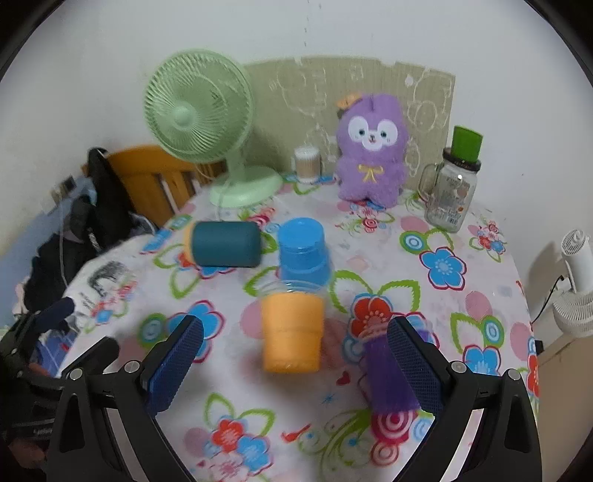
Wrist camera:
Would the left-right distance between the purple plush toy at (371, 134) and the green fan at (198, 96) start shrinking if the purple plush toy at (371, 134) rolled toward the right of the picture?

no

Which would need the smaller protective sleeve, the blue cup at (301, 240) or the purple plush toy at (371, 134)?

the blue cup

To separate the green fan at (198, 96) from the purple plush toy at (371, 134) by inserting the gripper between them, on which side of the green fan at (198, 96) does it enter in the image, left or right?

right

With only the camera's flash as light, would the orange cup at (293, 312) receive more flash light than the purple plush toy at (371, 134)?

yes

